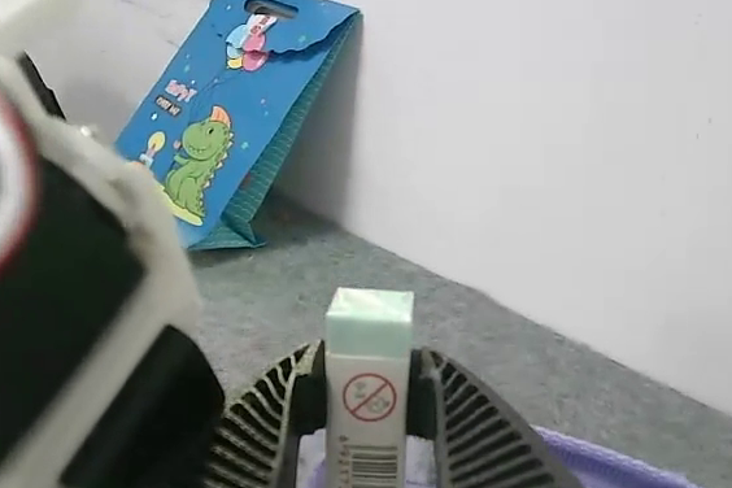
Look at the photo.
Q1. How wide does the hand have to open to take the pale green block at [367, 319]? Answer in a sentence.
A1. To fit around the pale green block at [367, 319], the fingers should spread 0.017 m.

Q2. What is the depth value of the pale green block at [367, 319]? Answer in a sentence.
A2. The pale green block at [367, 319] lies at roughly 0.118 m from the camera.

